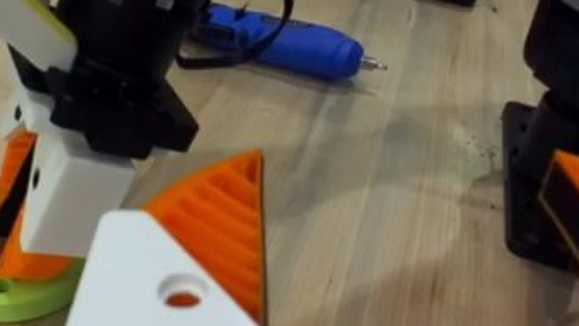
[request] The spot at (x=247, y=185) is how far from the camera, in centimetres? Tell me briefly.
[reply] 15 cm.
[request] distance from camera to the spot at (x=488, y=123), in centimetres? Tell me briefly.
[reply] 56 cm.
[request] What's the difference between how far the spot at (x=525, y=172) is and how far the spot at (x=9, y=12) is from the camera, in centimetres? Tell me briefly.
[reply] by 23 cm
